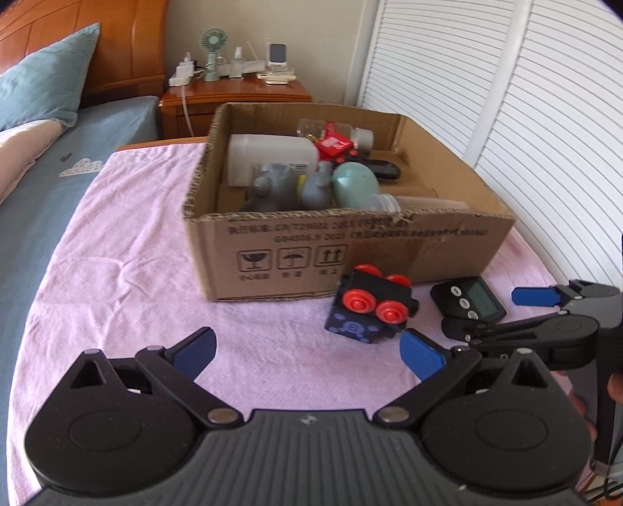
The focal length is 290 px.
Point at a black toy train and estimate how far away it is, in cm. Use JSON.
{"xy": [370, 308], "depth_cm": 16.9}
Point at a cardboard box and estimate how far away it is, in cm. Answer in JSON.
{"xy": [351, 249], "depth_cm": 18.4}
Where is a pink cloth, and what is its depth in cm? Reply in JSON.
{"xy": [117, 273], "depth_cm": 20.5}
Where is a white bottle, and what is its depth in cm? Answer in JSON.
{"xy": [269, 158], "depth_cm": 24.5}
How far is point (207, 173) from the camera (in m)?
0.206
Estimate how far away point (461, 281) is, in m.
0.236
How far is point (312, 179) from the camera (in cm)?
21.3
